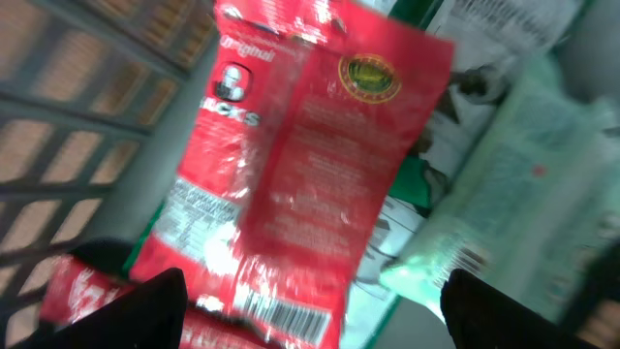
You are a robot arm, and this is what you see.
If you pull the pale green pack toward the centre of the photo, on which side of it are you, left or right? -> Left.
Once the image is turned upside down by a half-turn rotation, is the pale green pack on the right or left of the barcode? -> Left.
